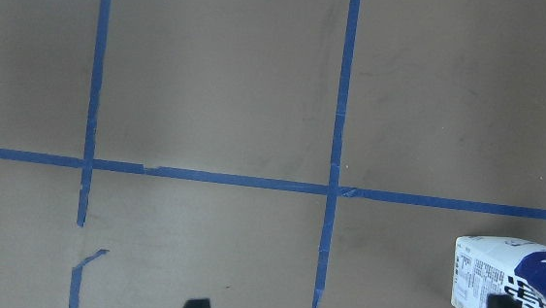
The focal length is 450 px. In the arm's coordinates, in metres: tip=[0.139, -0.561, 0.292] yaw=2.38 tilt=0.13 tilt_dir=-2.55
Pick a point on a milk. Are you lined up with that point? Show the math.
Milk: pixel (535, 294)
Spot straight below the gripper: (317, 203)
Error right in the picture: about 0.150 m
Error up in the picture: about -0.052 m
Picture right, in the arm's axes = (cos(yaw), sin(yaw)) = (cos(2.38), sin(2.38)) = (-0.724, 0.690)
Picture up, in the arm's axes = (-sin(yaw), cos(yaw)) = (-0.690, -0.724)
Move = error right * picture right + error up * picture up = 0.150 * (-0.724, 0.690) + (-0.052) * (-0.690, -0.724) = (-0.073, 0.141) m
Goal = tip + move = (0.139, -0.561) + (-0.073, 0.141) = (0.066, -0.420) m
Distance to move = sqrt((-0.073)^2 + 0.141^2) = 0.159 m
Lined up (within 0.02 m)? 0.159 >= 0.02, so no
